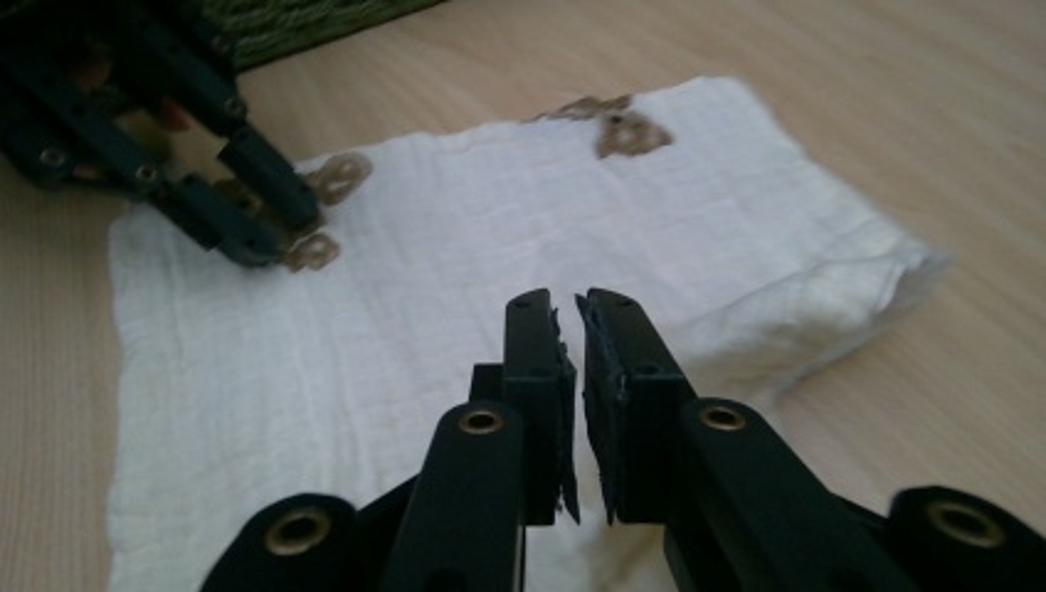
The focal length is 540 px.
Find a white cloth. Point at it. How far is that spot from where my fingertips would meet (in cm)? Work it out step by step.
Where the fingertips would meet: at (564, 327), depth ≈ 11.2 cm
White cloth: at (299, 371), depth ≈ 18.2 cm
Forward = object depth - fingertip depth = 18.2 - 11.2 = 7.0 cm
Right of the fingertips ≈ -8.4 cm
Down from the fingertips ≈ 1.9 cm
Straight-line distance = sqrt(forward^2 + right^2 + down^2) = sqrt(7.0^2 + (-8.4)^2 + 1.9^2) = 11.1 cm
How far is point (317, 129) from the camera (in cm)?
25.5
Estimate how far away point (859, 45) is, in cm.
26.9
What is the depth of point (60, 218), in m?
0.230
